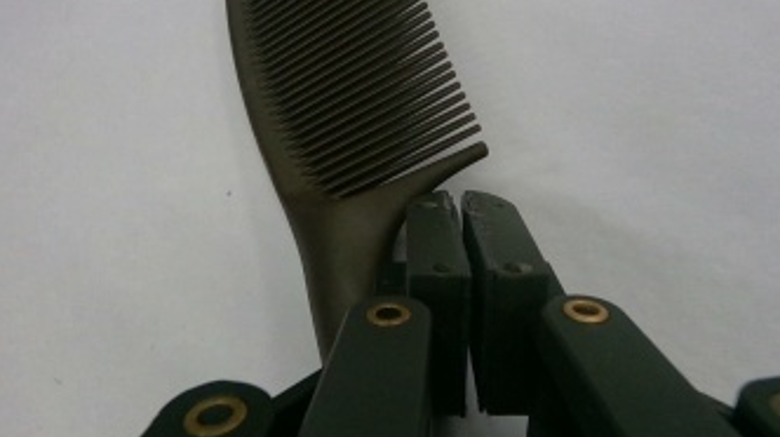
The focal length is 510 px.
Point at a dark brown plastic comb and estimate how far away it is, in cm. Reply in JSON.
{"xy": [362, 120], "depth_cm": 10.7}
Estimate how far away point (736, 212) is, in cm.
10.4
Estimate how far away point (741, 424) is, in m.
0.058
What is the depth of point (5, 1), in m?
0.156
